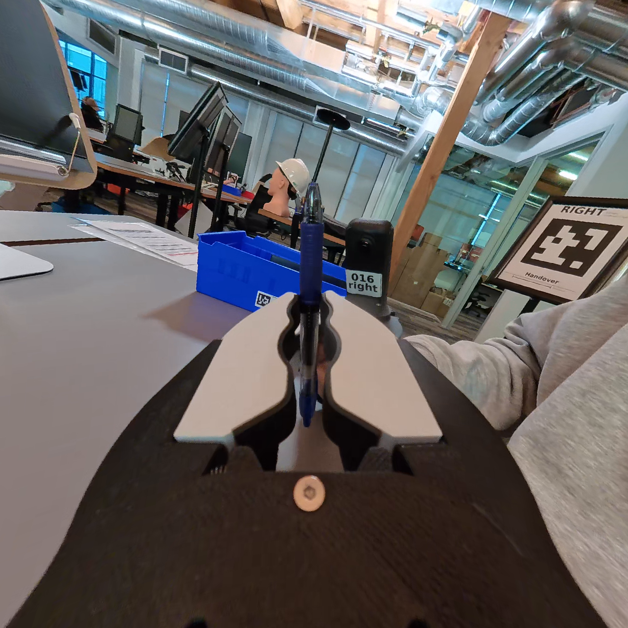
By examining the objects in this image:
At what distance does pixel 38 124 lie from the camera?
310 millimetres

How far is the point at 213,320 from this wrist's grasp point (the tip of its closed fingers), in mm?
305

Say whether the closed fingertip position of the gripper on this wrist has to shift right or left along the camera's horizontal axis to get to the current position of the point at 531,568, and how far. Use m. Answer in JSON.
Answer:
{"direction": "right", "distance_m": 0.038}

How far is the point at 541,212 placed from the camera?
0.80 meters

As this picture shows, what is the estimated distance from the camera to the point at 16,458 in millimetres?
166

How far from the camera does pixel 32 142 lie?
0.30m

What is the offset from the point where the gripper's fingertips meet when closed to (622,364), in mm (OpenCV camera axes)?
(268, 53, 84)

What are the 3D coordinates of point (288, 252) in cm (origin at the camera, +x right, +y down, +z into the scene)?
(-6.1, -14.8, 63.4)

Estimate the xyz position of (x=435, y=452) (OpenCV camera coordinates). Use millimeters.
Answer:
(28, 32, 61)

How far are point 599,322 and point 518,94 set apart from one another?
11.675ft

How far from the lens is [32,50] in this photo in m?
0.31

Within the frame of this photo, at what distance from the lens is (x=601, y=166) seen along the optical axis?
7.363 ft

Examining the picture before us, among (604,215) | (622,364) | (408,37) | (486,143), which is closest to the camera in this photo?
(622,364)

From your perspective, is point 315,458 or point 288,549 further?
point 315,458

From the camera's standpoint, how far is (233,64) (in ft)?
15.25

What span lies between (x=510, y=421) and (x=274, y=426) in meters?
0.41

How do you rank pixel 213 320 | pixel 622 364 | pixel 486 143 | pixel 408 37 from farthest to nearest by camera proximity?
pixel 486 143 → pixel 408 37 → pixel 213 320 → pixel 622 364

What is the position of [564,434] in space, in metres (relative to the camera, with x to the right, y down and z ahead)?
(0.221, 0.107, 0.232)

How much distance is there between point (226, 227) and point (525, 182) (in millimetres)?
4299

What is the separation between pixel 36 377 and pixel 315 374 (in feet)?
0.80

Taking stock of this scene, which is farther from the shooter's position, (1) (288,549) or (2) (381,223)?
(2) (381,223)

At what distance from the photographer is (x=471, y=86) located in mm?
2358

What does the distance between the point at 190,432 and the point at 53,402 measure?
228mm

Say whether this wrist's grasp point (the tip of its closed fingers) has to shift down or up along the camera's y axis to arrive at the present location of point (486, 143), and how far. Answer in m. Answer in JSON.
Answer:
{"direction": "up", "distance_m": 2.226}

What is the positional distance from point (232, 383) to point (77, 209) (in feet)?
9.33

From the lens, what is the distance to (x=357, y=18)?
10.007 feet

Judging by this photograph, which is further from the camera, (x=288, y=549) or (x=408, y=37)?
(x=408, y=37)
